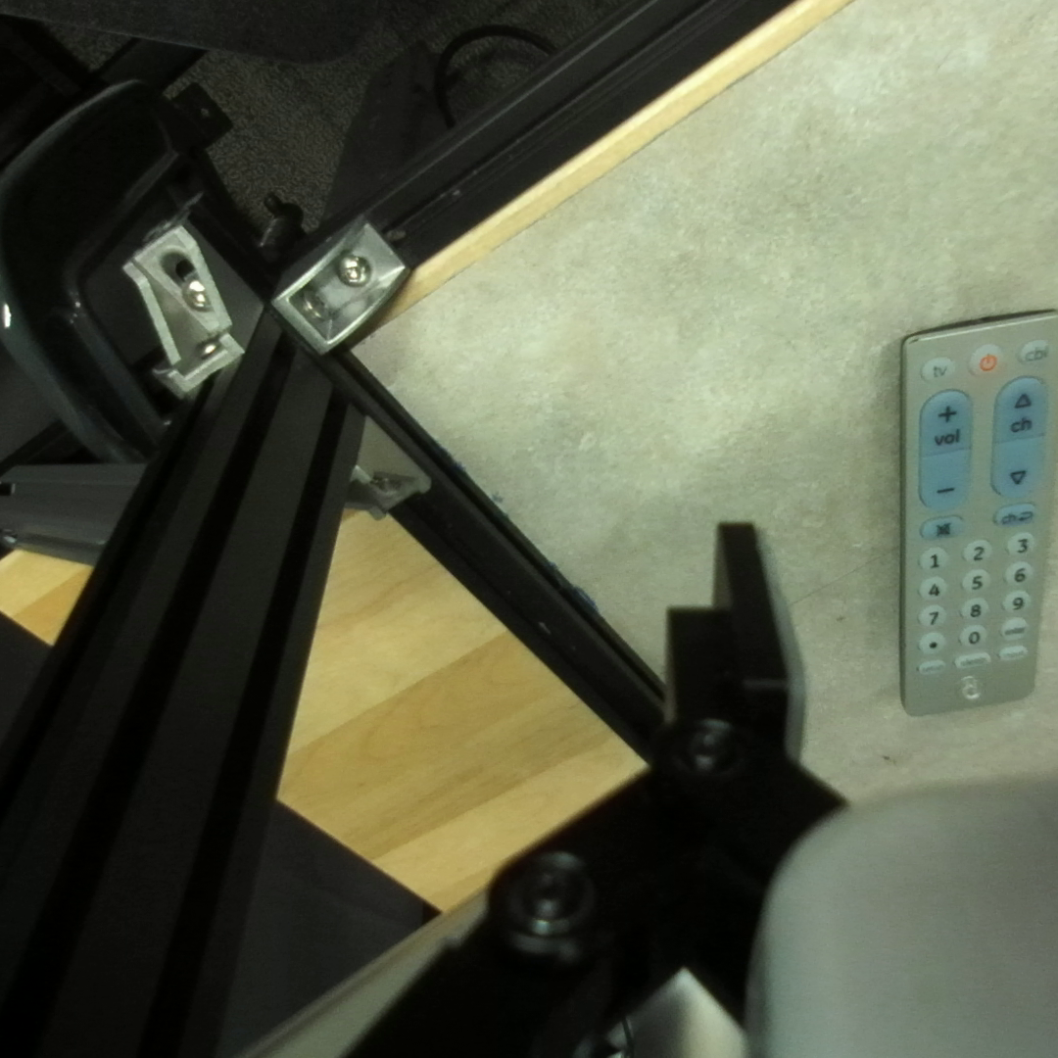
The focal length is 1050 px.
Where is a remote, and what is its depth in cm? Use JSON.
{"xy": [977, 512], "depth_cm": 33.5}
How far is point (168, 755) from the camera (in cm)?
17.2
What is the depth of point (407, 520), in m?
0.320
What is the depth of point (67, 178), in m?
0.309
